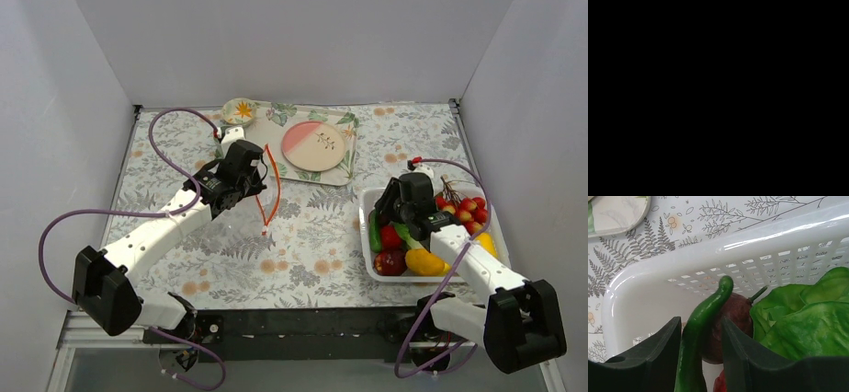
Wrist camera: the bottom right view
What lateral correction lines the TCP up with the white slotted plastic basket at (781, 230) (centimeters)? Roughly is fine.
4 right
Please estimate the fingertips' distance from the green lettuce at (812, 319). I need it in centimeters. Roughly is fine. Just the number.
7
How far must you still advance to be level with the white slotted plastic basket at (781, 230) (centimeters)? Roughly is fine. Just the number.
1
